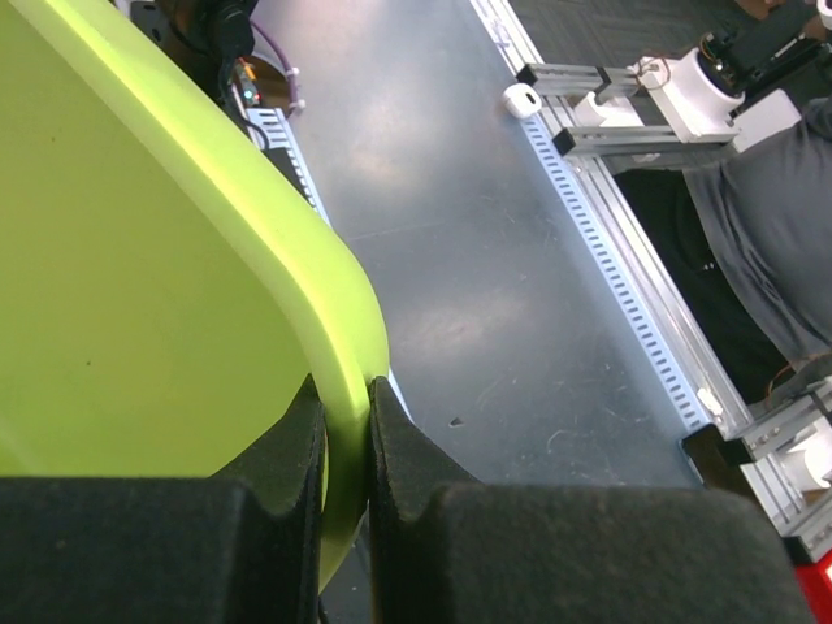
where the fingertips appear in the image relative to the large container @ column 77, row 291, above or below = below
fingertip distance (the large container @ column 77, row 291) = 11.3 cm
